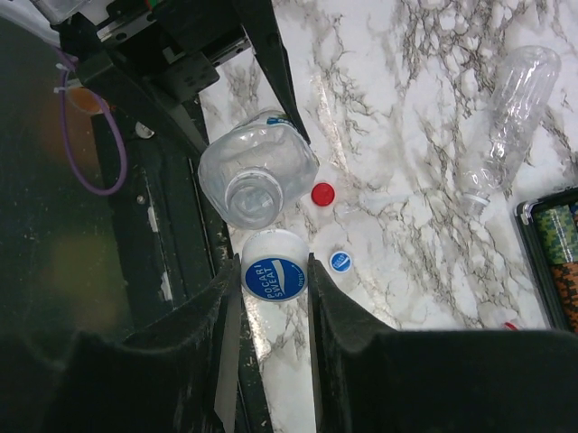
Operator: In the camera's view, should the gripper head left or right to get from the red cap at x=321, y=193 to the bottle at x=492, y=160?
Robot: right
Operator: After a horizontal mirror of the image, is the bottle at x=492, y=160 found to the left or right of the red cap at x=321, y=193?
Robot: left
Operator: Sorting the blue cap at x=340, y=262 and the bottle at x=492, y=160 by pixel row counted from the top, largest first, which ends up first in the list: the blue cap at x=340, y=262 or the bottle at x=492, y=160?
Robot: the blue cap
